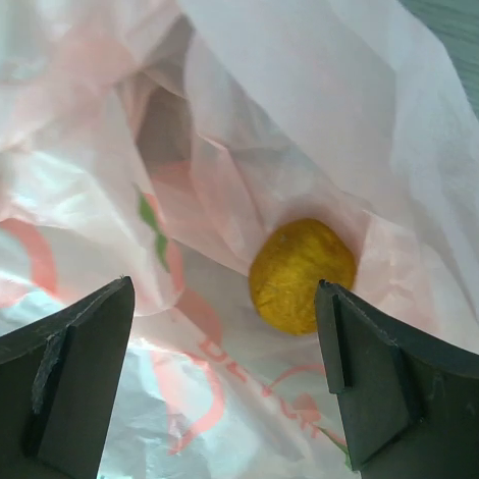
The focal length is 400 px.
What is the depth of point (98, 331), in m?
0.111
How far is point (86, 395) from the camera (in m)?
0.103
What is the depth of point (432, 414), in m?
0.068
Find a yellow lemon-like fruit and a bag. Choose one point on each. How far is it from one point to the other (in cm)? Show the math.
Yellow lemon-like fruit: pixel (305, 253), depth ≈ 21.1 cm
Bag: pixel (94, 141), depth ≈ 15.7 cm
Offset in the image plane ≈ 10.4 cm
Depth offset = 21.1 - 15.7 = 5.4 cm
Distance = √(offset in the image plane² + depth offset²) = √(10.4² + 5.4²) = 11.7 cm
